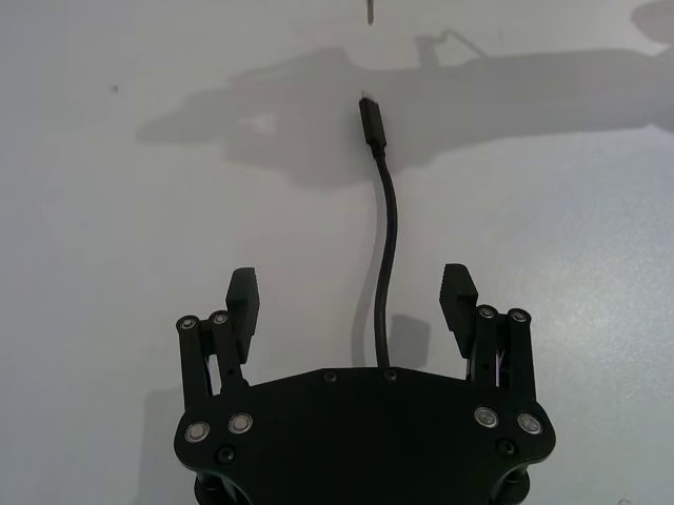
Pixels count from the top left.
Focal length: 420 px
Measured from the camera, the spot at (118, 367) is 21 cm away.
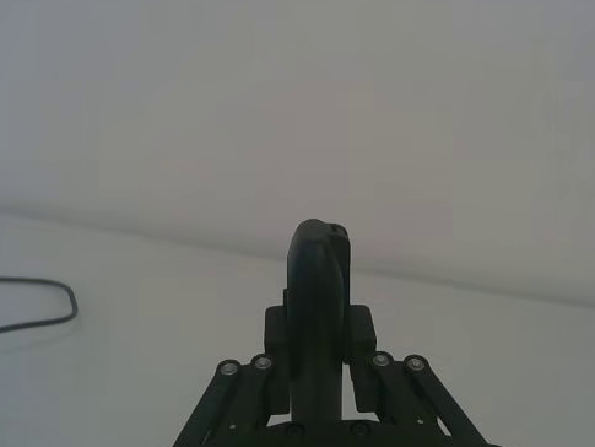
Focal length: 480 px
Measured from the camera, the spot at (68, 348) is 42 cm away.
